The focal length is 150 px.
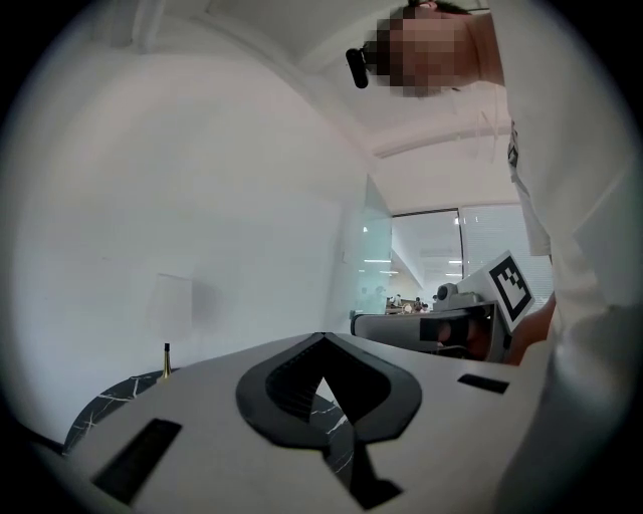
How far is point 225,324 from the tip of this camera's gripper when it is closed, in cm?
65.1

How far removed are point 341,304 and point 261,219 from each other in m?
0.810

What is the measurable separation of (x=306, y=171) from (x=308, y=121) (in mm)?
461

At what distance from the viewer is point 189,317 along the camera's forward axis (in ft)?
1.142

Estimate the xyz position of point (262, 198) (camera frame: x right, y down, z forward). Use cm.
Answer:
(-29.5, -29.8, 70.3)

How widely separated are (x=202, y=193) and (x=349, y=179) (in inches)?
44.24

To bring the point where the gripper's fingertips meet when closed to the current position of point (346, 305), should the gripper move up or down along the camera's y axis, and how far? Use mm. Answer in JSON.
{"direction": "down", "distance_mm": 328}

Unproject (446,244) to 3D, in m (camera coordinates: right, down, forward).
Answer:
(1.730, -0.182, 1.750)

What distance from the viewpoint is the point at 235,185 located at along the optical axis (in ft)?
1.973

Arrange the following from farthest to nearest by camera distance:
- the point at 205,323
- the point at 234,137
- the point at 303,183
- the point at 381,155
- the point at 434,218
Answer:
the point at 381,155
the point at 434,218
the point at 303,183
the point at 234,137
the point at 205,323

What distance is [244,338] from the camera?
602mm

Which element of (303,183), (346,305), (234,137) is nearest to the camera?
(234,137)

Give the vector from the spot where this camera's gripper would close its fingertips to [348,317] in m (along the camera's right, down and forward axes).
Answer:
(0.204, 0.431, 1.049)

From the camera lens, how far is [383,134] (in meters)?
1.673

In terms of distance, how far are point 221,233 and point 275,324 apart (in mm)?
512

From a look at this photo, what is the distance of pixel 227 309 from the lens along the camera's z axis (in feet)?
1.857

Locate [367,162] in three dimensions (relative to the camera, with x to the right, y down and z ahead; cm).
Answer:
(68.5, -144.2, 201.3)

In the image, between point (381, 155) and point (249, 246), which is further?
point (381, 155)

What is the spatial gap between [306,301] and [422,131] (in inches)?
97.00

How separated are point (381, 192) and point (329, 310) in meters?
1.885

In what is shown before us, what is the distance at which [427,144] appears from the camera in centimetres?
154.3

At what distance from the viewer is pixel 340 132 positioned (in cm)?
158.6

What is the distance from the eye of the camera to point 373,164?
81.30 inches

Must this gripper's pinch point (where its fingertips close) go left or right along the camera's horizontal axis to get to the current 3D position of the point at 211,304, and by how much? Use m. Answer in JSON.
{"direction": "left", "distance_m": 0.454}

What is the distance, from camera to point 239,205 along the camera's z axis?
2.033 feet

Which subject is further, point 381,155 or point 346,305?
point 381,155

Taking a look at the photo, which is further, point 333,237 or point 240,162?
point 333,237
